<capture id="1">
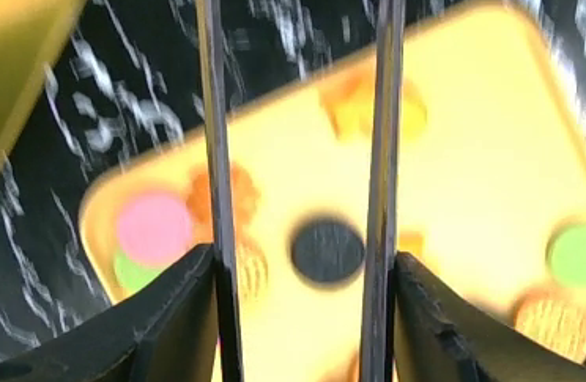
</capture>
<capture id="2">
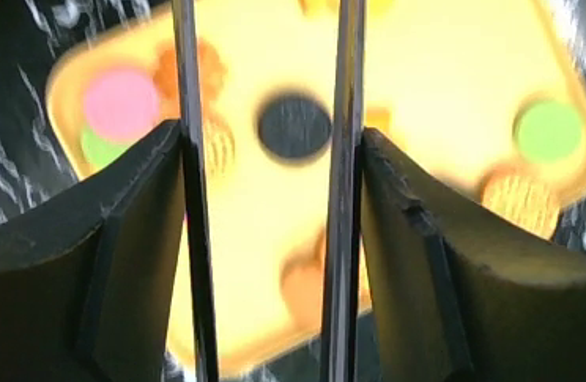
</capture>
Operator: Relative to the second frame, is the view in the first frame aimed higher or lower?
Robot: higher
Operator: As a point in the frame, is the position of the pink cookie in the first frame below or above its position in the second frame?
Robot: below
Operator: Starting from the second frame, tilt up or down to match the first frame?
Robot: up
